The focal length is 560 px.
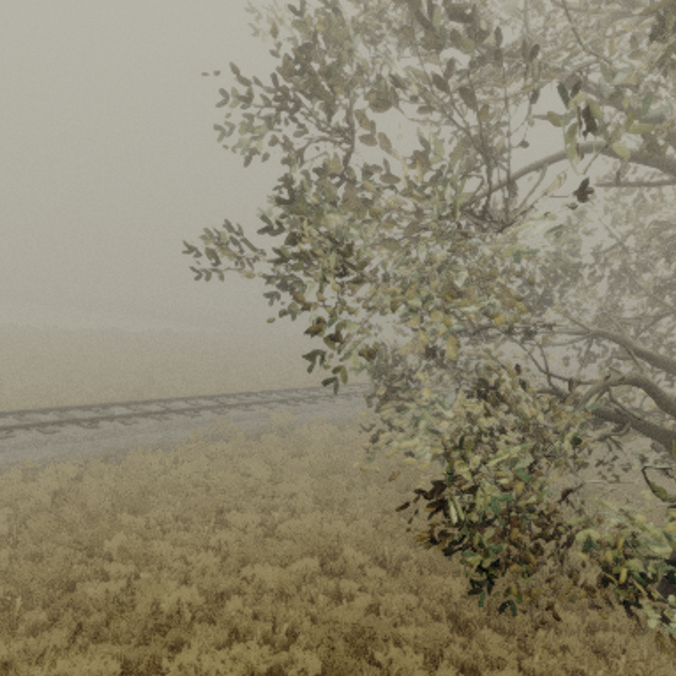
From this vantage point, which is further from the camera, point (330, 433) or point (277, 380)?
point (277, 380)

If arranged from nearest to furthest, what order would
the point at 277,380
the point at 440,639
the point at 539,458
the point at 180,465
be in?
the point at 539,458 → the point at 440,639 → the point at 180,465 → the point at 277,380

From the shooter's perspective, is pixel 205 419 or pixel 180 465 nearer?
pixel 180 465

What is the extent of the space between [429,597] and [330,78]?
7.61m

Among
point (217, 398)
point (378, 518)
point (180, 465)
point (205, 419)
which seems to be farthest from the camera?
point (217, 398)

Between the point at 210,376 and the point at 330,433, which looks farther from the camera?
the point at 210,376

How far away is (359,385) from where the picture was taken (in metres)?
27.5

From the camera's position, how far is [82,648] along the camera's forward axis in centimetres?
752

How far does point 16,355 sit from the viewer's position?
29731mm

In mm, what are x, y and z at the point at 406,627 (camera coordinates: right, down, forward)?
(1037, 4352, 7918)

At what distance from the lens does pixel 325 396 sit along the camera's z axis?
23515 mm

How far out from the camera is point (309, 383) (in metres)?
28.3

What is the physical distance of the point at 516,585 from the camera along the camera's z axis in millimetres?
6232

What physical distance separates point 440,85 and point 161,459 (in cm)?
1209

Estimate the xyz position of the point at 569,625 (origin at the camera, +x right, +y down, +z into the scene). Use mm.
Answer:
(3719, 4631, 8290)

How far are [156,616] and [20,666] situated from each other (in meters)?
1.83

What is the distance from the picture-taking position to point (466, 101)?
6731 millimetres

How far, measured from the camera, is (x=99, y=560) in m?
9.29

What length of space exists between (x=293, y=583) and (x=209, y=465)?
638cm

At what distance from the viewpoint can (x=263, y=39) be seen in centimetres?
890

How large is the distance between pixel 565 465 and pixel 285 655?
4447 mm
